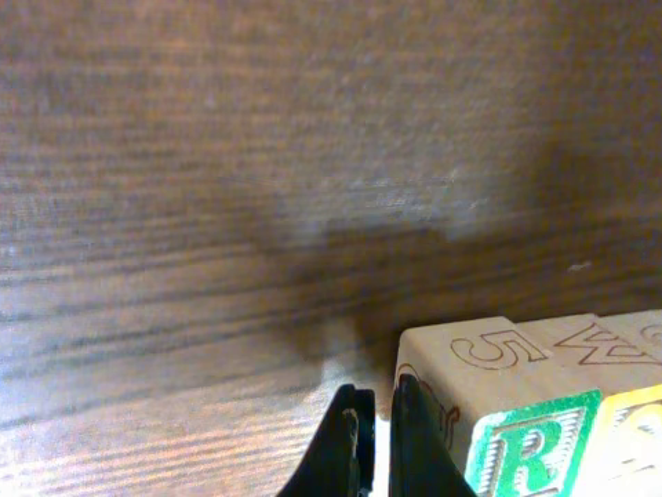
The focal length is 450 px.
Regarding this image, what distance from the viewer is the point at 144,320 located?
8.8 centimetres

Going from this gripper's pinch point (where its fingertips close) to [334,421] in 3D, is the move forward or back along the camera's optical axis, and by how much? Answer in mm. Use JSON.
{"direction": "back", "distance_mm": 20}

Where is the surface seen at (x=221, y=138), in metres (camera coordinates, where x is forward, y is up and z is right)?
(0.080, 0.019, -0.019)

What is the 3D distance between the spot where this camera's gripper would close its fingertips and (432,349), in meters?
0.020

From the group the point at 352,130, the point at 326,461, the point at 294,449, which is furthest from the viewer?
the point at 294,449

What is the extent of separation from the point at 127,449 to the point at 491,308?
88mm

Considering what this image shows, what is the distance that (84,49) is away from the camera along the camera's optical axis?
0.071 metres

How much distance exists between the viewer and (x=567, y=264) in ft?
0.370

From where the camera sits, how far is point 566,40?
92 millimetres

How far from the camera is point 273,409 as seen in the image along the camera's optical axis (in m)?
0.103

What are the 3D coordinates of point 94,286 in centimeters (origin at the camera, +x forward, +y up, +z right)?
(8.3, -0.7, -4.2)

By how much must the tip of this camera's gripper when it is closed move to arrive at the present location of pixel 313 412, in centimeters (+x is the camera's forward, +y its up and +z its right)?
(1.1, -0.5, -1.1)

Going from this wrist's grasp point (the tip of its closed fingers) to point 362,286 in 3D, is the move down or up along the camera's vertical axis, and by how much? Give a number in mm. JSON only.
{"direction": "up", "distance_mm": 26}

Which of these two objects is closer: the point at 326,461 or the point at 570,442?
the point at 326,461

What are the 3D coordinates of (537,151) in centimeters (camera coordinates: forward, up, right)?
(9.9, 2.2, 4.7)

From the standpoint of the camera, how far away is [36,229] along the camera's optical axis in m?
0.078

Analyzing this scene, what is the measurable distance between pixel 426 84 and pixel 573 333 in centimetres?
7.4

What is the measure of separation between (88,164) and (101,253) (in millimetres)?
15

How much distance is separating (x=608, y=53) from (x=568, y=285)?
57 millimetres

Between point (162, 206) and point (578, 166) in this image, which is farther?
point (578, 166)

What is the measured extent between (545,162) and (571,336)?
0.147 feet

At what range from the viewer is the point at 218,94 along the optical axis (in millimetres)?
78

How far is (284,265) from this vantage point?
9.2 cm

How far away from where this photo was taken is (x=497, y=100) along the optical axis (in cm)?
9.2

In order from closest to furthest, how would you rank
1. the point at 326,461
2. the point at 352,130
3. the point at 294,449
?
the point at 326,461 < the point at 352,130 < the point at 294,449

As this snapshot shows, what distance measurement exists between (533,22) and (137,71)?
76 mm

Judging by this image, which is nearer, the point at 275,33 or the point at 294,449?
the point at 275,33
